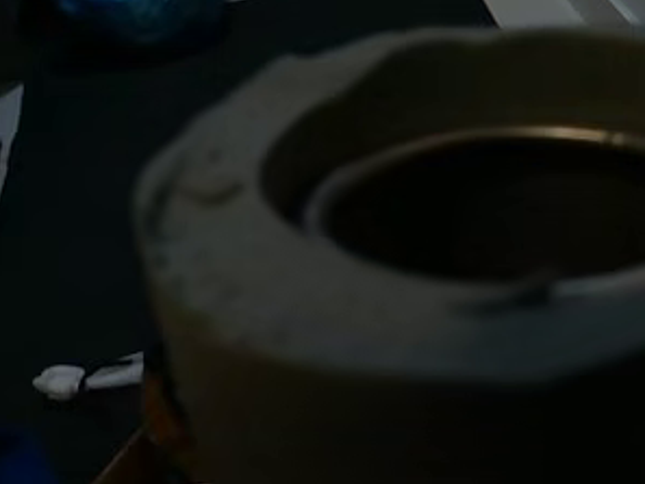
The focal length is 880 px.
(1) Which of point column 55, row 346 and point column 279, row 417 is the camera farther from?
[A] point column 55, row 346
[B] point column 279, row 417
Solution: A
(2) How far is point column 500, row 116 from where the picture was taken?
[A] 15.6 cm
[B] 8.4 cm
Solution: B
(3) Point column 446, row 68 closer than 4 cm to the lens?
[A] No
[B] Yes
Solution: A
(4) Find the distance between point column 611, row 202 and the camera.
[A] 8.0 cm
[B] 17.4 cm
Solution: A
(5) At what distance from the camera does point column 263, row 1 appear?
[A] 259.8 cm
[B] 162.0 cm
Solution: B
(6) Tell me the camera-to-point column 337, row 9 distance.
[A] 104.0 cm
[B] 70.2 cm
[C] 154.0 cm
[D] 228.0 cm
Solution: C
